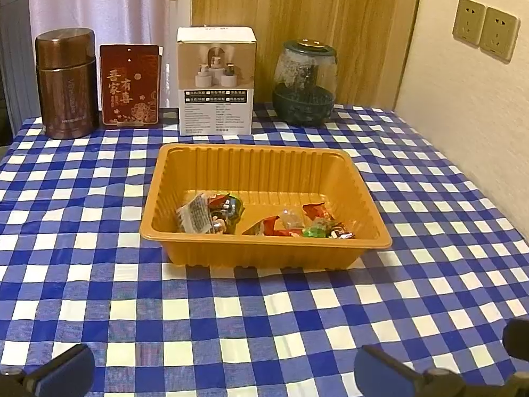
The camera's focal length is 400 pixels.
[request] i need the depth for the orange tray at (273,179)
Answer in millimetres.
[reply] about 574 millimetres
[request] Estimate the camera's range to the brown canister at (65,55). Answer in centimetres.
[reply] about 58.4 centimetres
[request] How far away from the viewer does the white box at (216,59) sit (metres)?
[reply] about 0.618 metres
